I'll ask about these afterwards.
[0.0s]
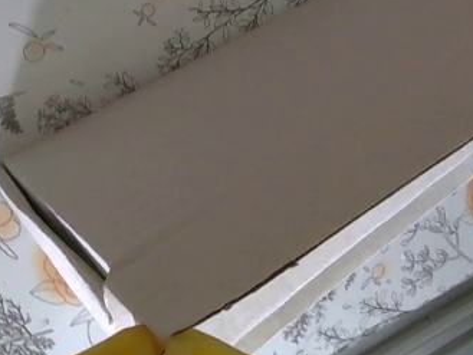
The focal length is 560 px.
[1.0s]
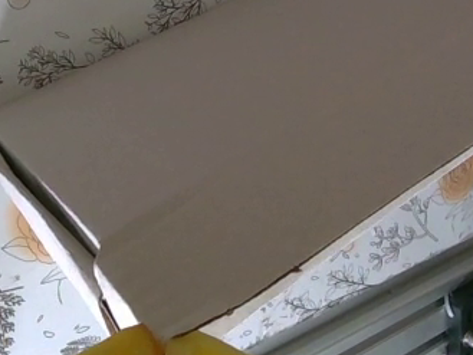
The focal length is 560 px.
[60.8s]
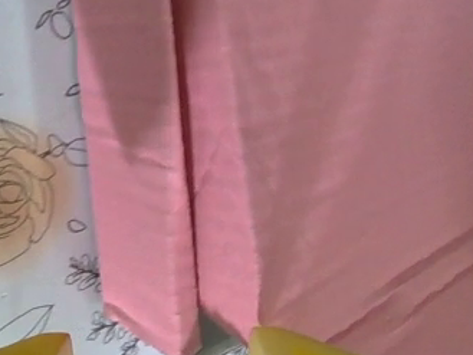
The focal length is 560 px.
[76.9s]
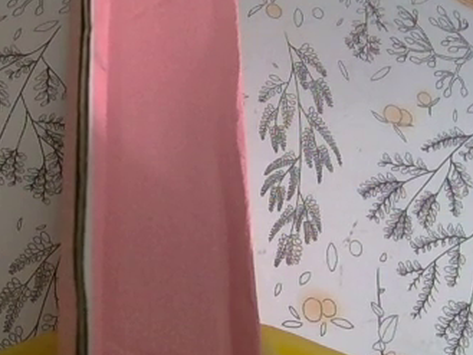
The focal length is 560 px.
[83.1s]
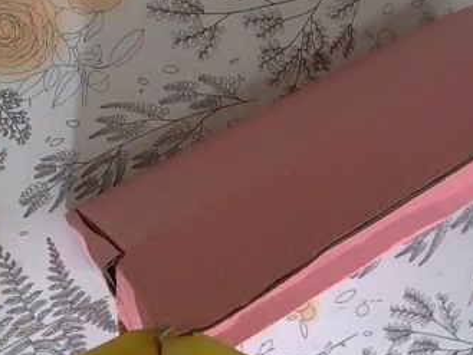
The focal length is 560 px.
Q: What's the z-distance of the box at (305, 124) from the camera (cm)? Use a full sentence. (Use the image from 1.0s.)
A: From the look of it, the box at (305, 124) is 14.0 centimetres from the camera.
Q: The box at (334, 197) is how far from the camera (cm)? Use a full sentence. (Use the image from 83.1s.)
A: In camera coordinates, the box at (334, 197) has a depth of 12.8 centimetres.
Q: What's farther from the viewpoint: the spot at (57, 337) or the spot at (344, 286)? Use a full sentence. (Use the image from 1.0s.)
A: Ranking the spot at (57, 337) and the spot at (344, 286) by depth, the farther comes out as the spot at (344, 286).
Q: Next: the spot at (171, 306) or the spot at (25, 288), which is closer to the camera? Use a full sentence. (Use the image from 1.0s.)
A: Weighing the spot at (171, 306) against the spot at (25, 288) for camera distance, the nearer is the spot at (171, 306).
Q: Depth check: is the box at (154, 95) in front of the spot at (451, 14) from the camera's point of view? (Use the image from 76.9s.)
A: Yep
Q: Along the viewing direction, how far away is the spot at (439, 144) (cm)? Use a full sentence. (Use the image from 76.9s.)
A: Seen from the camera, the spot at (439, 144) lies at a depth of 26.7 centimetres.
